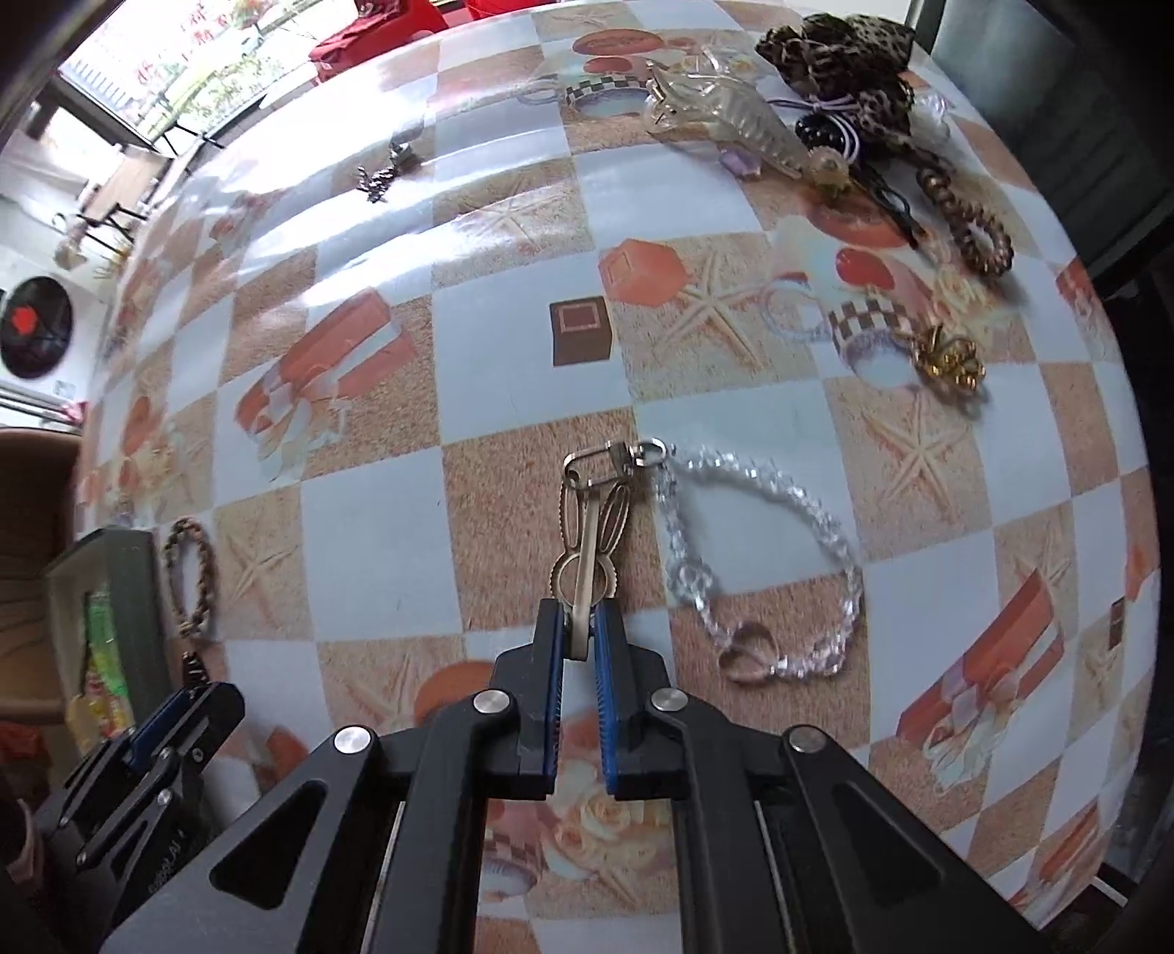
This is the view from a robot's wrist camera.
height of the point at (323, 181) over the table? 0.000m
